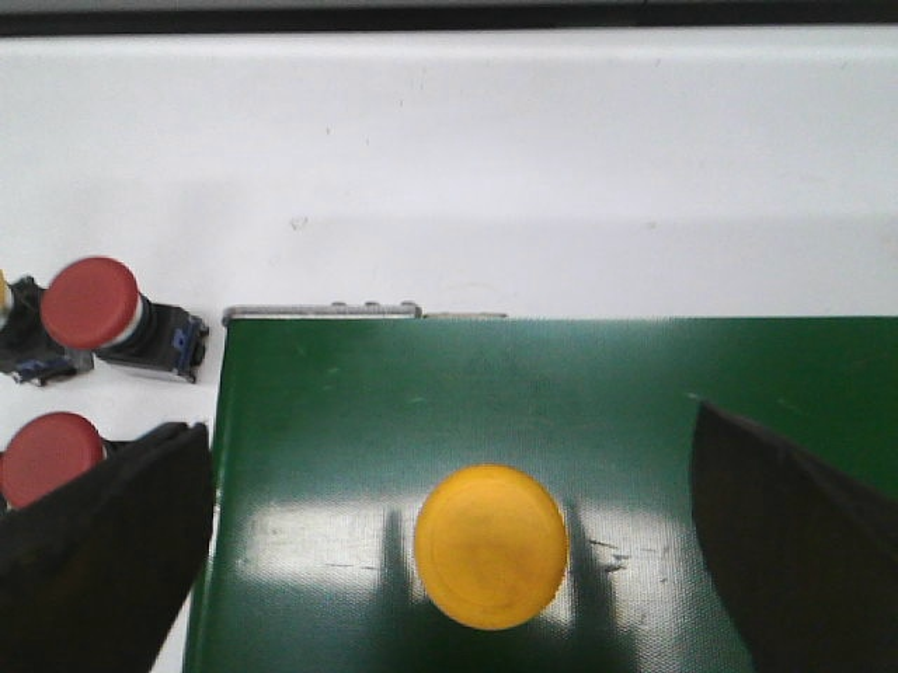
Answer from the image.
**Question:** If x increases rightward in the image, is the image x of the yellow button at column 491, row 536 minus the image x of the red button at column 89, row 304 negative or positive?
**Answer:** Positive.

**Question:** Filling the blank in 'the red button at column 89, row 304 is to the ___ of the yellow button at column 491, row 536', which word makes it true, right or left?
**Answer:** Left.

